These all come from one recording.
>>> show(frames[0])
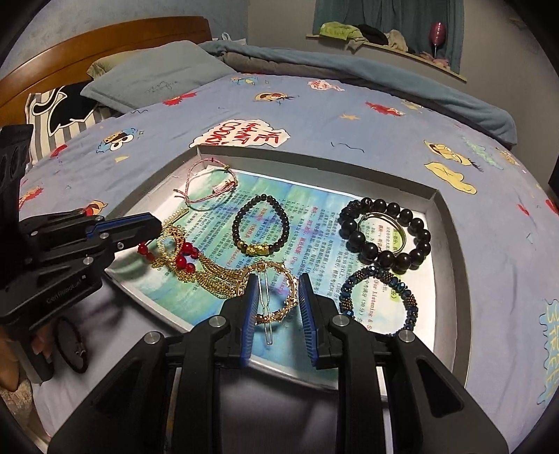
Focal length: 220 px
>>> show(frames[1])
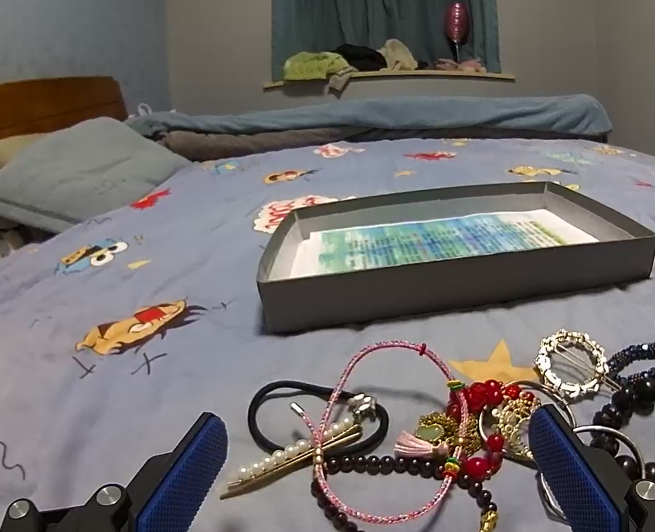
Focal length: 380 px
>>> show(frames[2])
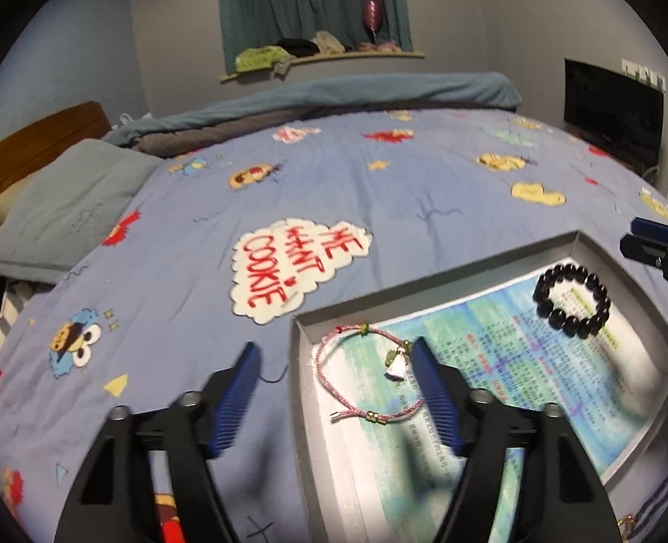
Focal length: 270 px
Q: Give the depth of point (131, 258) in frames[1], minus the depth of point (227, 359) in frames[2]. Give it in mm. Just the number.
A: 231
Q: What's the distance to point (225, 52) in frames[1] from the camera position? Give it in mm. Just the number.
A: 2125
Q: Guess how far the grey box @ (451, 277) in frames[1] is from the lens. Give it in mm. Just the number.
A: 216
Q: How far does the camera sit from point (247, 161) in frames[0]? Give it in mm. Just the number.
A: 240
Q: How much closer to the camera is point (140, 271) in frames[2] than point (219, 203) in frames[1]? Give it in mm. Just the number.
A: 328
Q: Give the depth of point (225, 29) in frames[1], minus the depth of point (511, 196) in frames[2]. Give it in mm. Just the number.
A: 1744
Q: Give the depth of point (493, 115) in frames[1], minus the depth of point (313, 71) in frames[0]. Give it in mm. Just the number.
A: 332
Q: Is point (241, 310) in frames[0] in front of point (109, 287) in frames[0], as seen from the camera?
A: Yes.
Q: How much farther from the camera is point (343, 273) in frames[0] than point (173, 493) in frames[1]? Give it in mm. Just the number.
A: 82
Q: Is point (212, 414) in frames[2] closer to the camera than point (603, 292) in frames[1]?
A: Yes.
